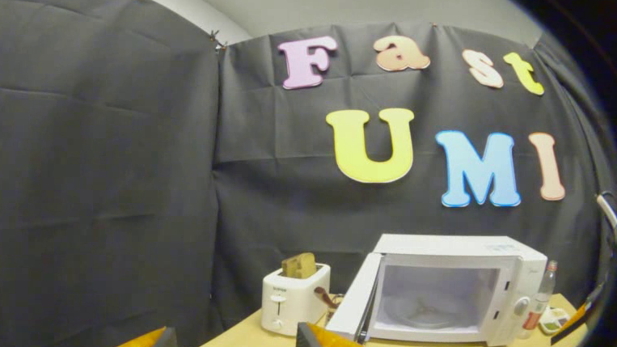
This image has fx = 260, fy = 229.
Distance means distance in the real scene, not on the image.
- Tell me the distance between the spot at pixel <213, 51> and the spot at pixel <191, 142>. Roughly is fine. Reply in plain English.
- They're about 0.67 m apart.
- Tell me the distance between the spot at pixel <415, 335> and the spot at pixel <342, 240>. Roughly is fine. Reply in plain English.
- They're about 0.52 m apart.
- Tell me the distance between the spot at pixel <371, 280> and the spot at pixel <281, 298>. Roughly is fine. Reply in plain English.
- They're about 0.29 m apart.
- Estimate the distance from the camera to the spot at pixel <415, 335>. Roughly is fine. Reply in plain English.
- Depth: 0.48 m.
